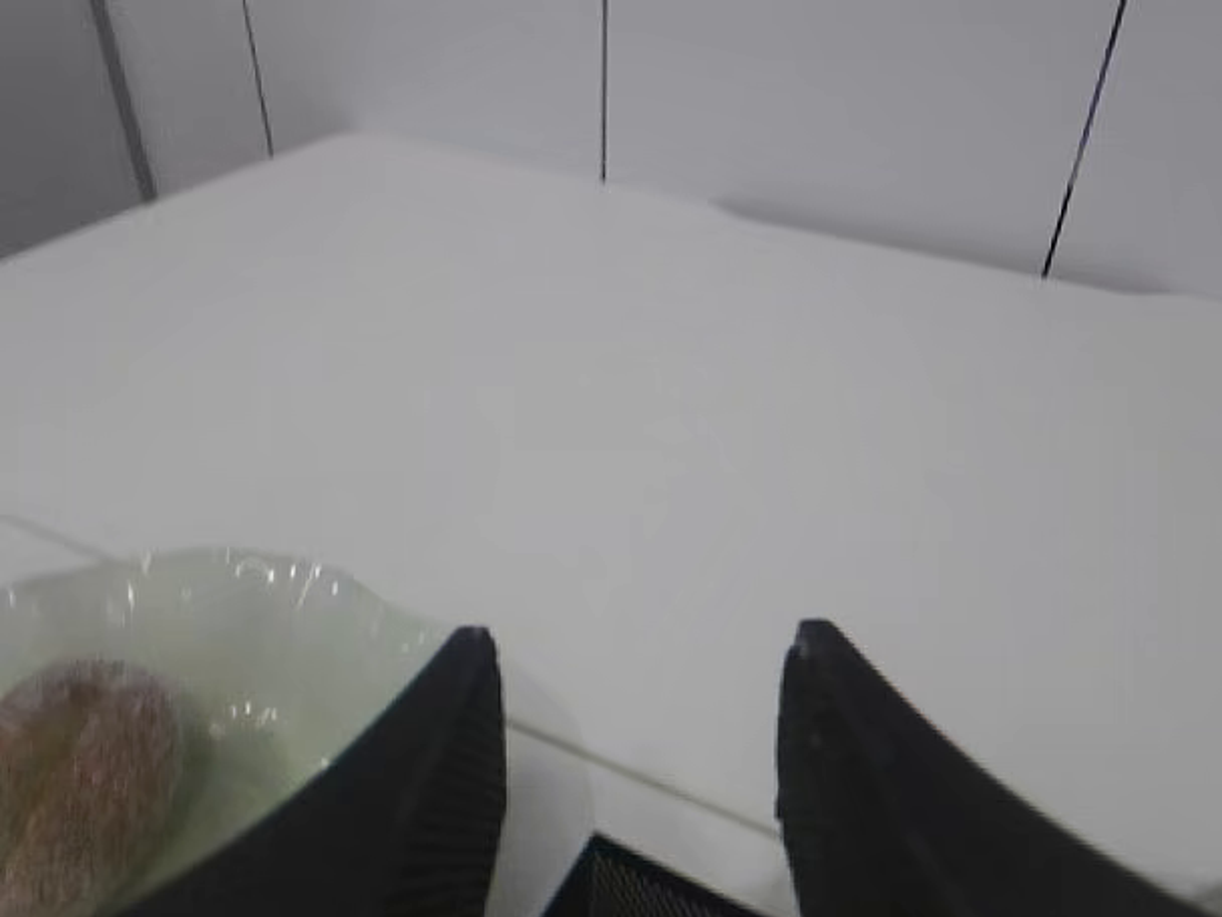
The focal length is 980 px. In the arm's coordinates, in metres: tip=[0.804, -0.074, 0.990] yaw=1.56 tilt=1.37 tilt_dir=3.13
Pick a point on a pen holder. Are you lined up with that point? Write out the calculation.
Pen holder: at (664, 915)
Going straight down, the gripper lands: below the picture
Offset right in the picture ≈ 0.013 m
Offset up in the picture ≈ 0.042 m
Picture right, in the arm's axes = (cos(yaw), sin(yaw)) = (cos(1.56), sin(1.56)) = (0.011, 1.000)
Picture up, in the arm's axes = (-sin(yaw), cos(yaw)) = (-1.000, 0.011)
Move = offset right × picture right + offset up × picture up = 0.013 × (0.011, 1.000) + 0.042 × (-1.000, 0.011) = (-0.042, 0.013) m
Goal = tip + move = (0.804, -0.074) + (-0.042, 0.013) = (0.762, -0.061) m
Distance to move = √((-0.042)² + 0.013²) = 0.044 m
Lined up (within 0.02 m)? 0.044 ≥ 0.02, so no
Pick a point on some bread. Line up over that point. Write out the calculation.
Bread: at (81, 773)
Going straight down, the gripper lands: below the picture
Offset right in the picture ≈ -0.159 m
Offset up in the picture ≈ 0.104 m
Picture right, in the arm's axes = (cos(yaw), sin(yaw)) = (cos(1.56), sin(1.56)) = (0.011, 1.000)
Picture up, in the arm's axes = (-sin(yaw), cos(yaw)) = (-1.000, 0.011)
Move = offset right × picture right + offset up × picture up = -0.159 × (0.011, 1.000) + 0.104 × (-1.000, 0.011) = (-0.106, -0.158) m
Goal = tip + move = (0.804, -0.074) + (-0.106, -0.158) = (0.698, -0.232) m
Distance to move = √((-0.106)² + (-0.158)²) = 0.190 m
Lined up before the move (within 0.02 m)? 0.190 ≥ 0.02, so no
